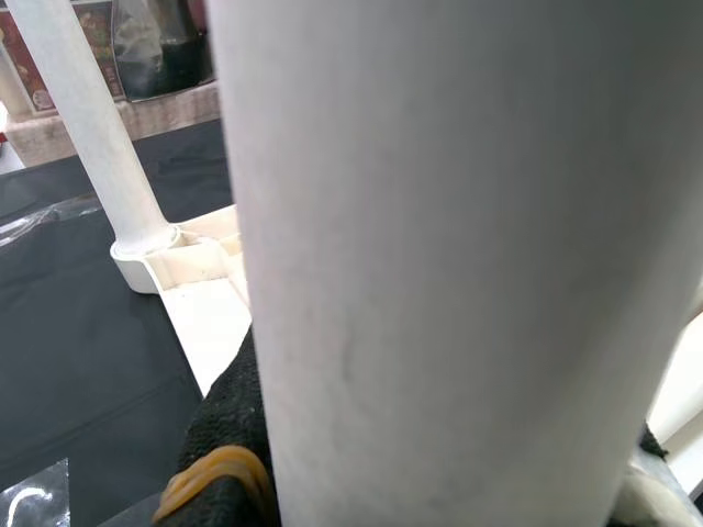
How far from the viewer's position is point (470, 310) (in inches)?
1.90

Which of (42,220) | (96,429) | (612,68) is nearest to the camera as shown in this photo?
(612,68)

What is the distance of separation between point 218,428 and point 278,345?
0.018 metres

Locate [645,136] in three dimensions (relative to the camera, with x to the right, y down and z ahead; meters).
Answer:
(0.028, -0.012, 0.042)

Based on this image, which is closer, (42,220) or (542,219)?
(542,219)

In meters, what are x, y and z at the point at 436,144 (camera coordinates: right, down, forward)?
(0.008, -0.011, 0.043)

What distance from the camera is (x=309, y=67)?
4.5 centimetres

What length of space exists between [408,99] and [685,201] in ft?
0.100

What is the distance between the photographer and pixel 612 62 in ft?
0.132

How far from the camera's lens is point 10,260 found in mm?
404

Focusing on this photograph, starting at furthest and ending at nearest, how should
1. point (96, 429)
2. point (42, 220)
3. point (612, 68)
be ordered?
point (42, 220), point (96, 429), point (612, 68)

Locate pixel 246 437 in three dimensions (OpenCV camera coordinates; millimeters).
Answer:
(-15, 26, 65)

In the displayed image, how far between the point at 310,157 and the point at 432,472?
43mm

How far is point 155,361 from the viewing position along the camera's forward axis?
0.932 feet

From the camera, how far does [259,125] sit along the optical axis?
49 millimetres

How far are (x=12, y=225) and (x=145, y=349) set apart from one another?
0.988 feet

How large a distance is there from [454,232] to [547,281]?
0.039 ft

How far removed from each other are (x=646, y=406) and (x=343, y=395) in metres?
0.043

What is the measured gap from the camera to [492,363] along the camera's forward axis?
0.051 metres

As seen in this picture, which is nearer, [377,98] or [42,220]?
[377,98]

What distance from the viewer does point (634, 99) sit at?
1.63 inches

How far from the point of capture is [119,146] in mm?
321

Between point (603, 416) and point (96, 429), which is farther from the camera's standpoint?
point (96, 429)
